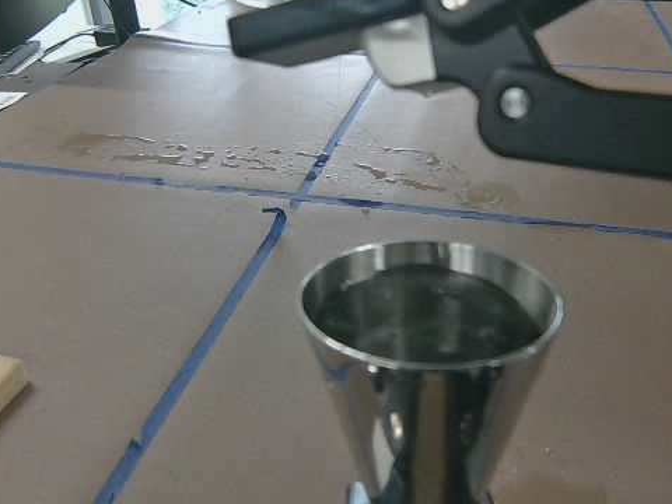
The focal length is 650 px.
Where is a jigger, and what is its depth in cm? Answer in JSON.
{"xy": [431, 335], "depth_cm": 13.7}
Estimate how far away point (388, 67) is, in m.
0.115
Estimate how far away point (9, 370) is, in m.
0.368
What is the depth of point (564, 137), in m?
0.098
